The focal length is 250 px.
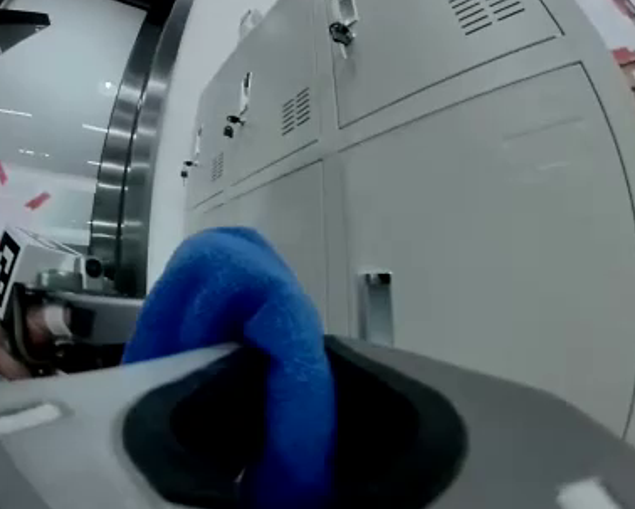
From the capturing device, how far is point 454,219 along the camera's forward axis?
20.6cm

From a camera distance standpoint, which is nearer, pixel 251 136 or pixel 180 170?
pixel 251 136

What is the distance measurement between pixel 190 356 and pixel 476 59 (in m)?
0.303

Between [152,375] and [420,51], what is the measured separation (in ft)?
1.095

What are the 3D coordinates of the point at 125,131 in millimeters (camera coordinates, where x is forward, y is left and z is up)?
(715, 713, 432)

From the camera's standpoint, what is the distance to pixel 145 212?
2.189 feet

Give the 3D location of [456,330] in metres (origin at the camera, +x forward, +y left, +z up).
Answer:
(0.207, -0.119, -0.067)

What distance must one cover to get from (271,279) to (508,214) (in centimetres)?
19.1

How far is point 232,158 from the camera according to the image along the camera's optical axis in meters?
0.502

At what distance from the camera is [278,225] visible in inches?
15.00

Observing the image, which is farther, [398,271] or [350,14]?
[350,14]

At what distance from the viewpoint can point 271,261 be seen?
0.314 feet

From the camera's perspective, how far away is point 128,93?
2.336ft

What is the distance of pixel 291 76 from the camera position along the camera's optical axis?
366mm

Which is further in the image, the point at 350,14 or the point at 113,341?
the point at 350,14

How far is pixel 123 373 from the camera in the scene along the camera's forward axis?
0.188 ft

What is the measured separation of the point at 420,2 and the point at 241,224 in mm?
446

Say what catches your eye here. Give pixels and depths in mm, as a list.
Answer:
- blue cloth (296, 392): 85 mm
